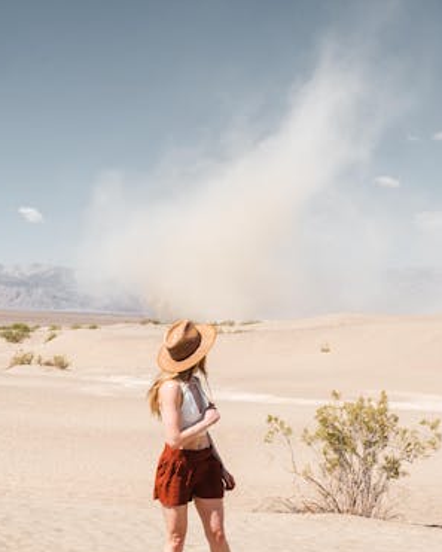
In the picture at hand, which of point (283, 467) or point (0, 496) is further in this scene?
point (283, 467)

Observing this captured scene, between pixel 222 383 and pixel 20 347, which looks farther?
pixel 20 347

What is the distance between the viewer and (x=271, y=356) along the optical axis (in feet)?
123

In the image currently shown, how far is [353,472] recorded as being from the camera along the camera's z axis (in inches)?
407

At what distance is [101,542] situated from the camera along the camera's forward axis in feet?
24.7

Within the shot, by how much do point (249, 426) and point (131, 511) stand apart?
866 cm

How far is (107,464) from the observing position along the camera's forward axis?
13.7 m

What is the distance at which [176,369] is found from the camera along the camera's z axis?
4.69m

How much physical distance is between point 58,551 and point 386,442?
17.4 ft

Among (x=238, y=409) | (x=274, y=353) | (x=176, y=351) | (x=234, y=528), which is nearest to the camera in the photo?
(x=176, y=351)

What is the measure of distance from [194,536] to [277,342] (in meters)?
31.7

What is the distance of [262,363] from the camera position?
120 feet

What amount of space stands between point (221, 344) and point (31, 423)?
78.7 ft

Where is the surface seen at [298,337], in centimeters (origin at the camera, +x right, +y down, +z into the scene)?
(433, 348, 4050)

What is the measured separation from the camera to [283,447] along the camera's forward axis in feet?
52.0

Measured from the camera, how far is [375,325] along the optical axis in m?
40.4

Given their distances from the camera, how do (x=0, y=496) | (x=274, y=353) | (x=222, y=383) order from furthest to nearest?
(x=274, y=353)
(x=222, y=383)
(x=0, y=496)

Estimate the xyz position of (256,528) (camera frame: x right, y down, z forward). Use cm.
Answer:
(45, 315, 873)

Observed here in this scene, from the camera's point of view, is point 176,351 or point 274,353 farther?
point 274,353

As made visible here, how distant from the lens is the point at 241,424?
18.1m

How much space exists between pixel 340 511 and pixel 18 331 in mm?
45964

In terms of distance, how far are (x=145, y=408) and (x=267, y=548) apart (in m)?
13.6

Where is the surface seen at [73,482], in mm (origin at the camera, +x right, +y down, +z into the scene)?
(-2576, 3623, 12224)
